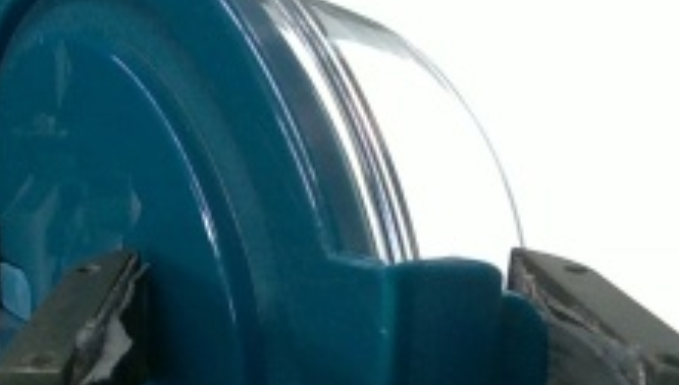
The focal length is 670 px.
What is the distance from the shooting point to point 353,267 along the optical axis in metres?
0.069

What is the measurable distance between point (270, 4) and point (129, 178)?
1.32 inches

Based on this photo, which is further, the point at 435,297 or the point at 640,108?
the point at 640,108

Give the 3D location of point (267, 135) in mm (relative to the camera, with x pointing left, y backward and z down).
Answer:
(8, -77, -6)

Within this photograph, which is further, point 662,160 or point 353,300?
point 662,160

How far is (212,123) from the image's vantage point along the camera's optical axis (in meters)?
0.084

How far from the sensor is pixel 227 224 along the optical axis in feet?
0.268

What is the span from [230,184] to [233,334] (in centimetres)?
1.8

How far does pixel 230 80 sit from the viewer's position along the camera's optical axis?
0.081 meters

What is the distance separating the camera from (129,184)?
9.7 cm

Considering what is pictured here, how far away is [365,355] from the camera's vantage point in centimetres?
6.8

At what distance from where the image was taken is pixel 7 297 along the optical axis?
16.3 centimetres

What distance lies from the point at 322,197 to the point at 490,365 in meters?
0.026

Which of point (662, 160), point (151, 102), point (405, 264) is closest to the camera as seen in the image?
point (405, 264)

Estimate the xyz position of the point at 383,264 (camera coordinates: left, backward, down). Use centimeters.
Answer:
(-0.4, -6.7, 0.7)

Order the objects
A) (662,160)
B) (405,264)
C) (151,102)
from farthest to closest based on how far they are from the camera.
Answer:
1. (662,160)
2. (151,102)
3. (405,264)

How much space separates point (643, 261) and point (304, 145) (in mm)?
350

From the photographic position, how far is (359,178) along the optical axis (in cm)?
7.7

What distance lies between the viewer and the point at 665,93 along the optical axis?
1.424ft

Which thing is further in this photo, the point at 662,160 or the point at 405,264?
the point at 662,160

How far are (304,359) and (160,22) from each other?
0.166 feet

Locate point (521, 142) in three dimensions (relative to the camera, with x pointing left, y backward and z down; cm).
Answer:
(-12.0, -46.8, -3.3)

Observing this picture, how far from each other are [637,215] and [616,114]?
0.251 ft
